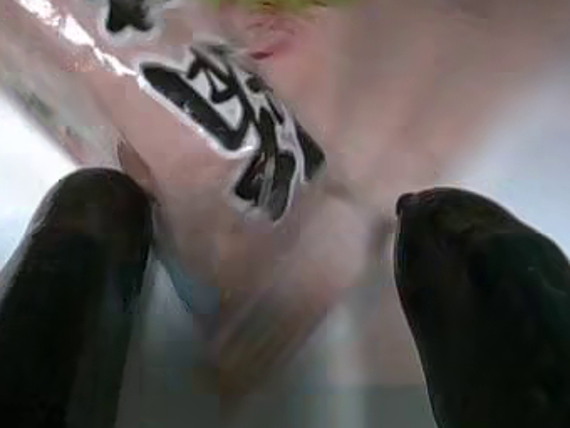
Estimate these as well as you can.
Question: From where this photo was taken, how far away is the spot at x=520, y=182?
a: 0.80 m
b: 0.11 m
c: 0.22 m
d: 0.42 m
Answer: b

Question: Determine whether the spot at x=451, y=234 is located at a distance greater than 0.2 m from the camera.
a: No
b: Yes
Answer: a

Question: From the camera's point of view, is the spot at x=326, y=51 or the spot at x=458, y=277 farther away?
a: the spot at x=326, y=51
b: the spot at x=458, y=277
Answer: a

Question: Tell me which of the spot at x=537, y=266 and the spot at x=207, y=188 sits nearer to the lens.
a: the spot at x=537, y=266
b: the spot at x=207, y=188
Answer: a

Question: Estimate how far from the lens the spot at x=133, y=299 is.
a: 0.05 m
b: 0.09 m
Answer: b

